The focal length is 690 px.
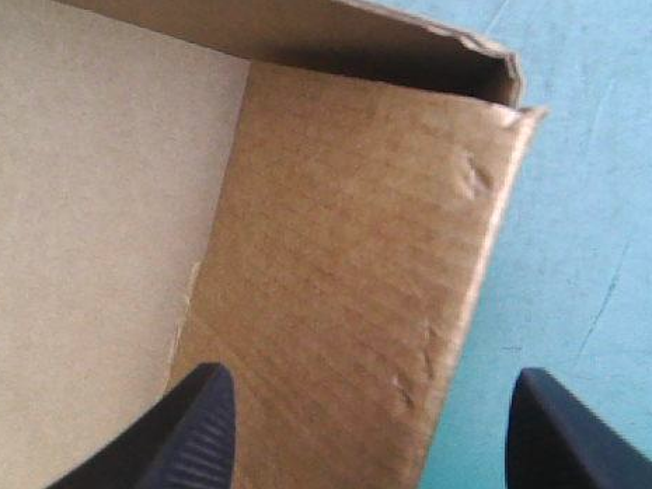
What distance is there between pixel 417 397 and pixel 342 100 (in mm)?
72

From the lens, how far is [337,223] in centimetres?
15.1

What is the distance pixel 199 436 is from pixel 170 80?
0.483 ft

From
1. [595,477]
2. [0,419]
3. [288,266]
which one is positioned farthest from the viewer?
[0,419]

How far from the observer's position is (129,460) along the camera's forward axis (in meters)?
0.088

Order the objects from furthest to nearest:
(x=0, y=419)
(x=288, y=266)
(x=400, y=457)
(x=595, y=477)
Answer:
1. (x=0, y=419)
2. (x=288, y=266)
3. (x=400, y=457)
4. (x=595, y=477)

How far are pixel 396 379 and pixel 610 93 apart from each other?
143 mm

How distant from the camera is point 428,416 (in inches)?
4.60

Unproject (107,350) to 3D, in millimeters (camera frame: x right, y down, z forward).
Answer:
(-70, 34, 229)

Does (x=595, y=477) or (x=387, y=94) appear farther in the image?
(x=387, y=94)

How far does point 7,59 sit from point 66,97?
21 millimetres

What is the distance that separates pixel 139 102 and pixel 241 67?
0.034m

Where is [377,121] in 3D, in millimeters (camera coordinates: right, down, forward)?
(11, -26, 143)

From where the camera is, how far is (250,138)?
209 millimetres

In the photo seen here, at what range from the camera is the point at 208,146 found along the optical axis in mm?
222

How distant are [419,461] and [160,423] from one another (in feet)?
0.152

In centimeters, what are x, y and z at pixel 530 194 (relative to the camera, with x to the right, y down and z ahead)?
(6.7, -1.7, 22.3)

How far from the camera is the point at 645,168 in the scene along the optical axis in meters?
0.220

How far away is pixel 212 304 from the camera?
0.686ft

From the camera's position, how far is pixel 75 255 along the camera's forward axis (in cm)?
22.7

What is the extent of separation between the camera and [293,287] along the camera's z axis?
6.46 inches

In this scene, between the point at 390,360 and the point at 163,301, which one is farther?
the point at 163,301

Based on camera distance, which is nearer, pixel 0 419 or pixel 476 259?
pixel 476 259
